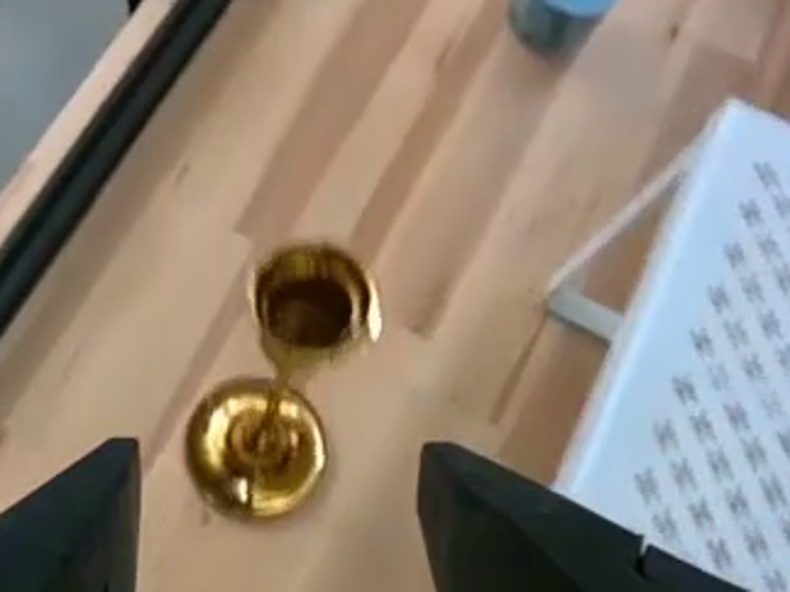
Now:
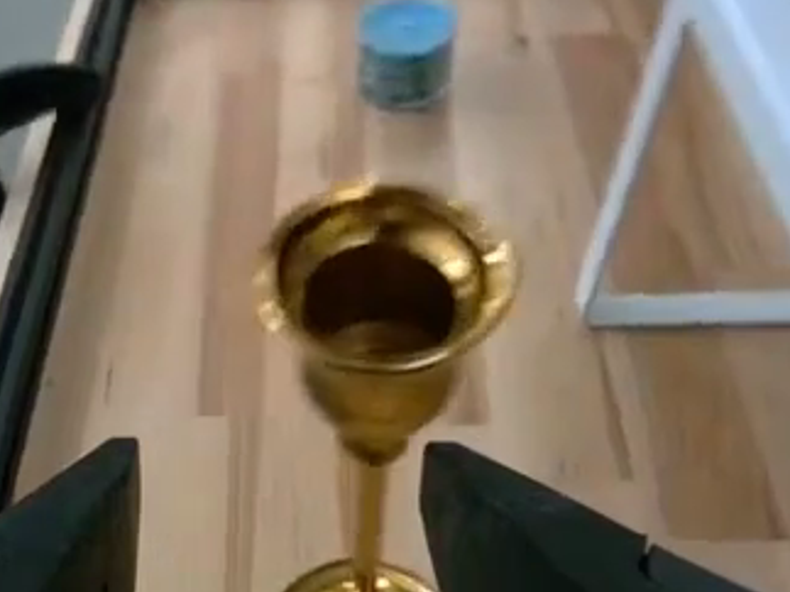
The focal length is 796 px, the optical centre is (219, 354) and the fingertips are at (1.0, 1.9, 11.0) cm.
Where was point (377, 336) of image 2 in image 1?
[307, 312]
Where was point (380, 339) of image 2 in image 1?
[308, 316]
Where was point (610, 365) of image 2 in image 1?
[538, 342]
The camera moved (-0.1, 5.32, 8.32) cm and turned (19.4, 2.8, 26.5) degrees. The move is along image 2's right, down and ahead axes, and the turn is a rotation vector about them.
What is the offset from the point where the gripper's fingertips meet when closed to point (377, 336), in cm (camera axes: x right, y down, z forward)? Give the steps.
In image 1: (307, 312)
Lens distortion: small
Corrected for the turn = (307, 312) rotated by (-19.4, -2.8, -26.5) degrees = (305, 550)
Parallax in y = 550 − 336 = 214 px
Pixels from centre = 550 − 354 = 196 px
Depth = (focal length × move down − pixels from centre × move ahead) ÷ parallax = (796 × 5.32 − 196 × 8.32) ÷ 214 = (4234.72 − 1630.72) ÷ 214 = 2604 ÷ 214 = 12.2 cm
Right of the camera = (x − centre x) × depth ÷ focal length = (377 − 219) × 12.2 ÷ 796 = 2.4 cm
Down from the camera = (y − centre y) × depth ÷ focal length = (336 − 354) × 12.2 ÷ 796 = -0.3 cm
From the fingertips = (right, down, depth) − fingertips = (2.4, -0.3, 12.2) − (1.0, 1.9, 11.0) = (1.4, -2.2, 1.2) cm
Between the fingers? no
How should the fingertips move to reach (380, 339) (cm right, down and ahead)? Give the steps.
In image 1: (308, 316)
Lens distortion: small
Corrected for the turn = (308, 316) rotated by (-19.4, -2.8, -26.5) degrees = (308, 553)
Parallax in y = 553 − 339 = 214 px
Pixels from centre = 553 − 354 = 199 px
Depth = (focal length × move down − pixels from centre × move ahead) ÷ parallax = (796 × 5.32 − 199 × 8.32) ÷ 214 = (4234.72 − 1655.68) ÷ 214 = 2579.04 ÷ 214 = 12.1 cm
Right of the camera = (x − centre x) × depth ÷ focal length = (380 − 219) × 12.1 ÷ 796 = 2.4 cm
Down from the camera = (y − centre y) × depth ÷ focal length = (339 − 354) × 12.1 ÷ 796 = -0.2 cm
From the fingertips = (right, down, depth) − fingertips = (2.4, -0.2, 12.1) − (1.0, 1.9, 11.0) = (1.4, -2.1, 1.1) cm
Between the fingers? no
